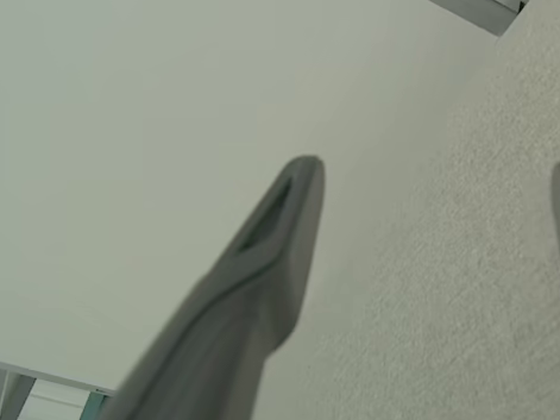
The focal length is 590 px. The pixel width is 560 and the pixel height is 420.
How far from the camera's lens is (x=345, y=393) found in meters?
0.390

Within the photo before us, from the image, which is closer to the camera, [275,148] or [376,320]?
[376,320]

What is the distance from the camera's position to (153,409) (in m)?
0.071

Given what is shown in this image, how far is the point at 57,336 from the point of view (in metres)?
1.184

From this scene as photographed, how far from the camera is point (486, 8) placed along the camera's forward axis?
2.076 feet

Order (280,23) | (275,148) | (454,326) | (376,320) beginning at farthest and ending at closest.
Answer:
(275,148), (280,23), (376,320), (454,326)

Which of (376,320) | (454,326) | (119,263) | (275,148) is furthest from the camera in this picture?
(119,263)

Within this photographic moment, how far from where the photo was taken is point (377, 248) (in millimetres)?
442

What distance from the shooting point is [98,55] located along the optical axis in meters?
0.789

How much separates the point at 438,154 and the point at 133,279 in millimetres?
757

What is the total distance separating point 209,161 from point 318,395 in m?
0.478

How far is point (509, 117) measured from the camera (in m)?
0.296

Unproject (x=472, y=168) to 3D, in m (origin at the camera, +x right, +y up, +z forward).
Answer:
(0.106, 0.023, 0.315)

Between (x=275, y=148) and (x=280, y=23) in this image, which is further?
(x=275, y=148)

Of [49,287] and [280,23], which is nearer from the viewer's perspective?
[280,23]

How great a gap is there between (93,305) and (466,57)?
760 mm

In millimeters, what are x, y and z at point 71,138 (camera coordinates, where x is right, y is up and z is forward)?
(-272, 100, 883)

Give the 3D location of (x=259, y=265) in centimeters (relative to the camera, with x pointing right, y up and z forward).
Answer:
(-0.2, -0.8, 8.6)

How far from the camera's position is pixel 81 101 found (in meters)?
0.840

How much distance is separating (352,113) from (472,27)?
0.641ft

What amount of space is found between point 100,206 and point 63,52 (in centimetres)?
24.6

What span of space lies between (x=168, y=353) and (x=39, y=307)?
3.714 feet

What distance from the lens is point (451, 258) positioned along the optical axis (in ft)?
0.990
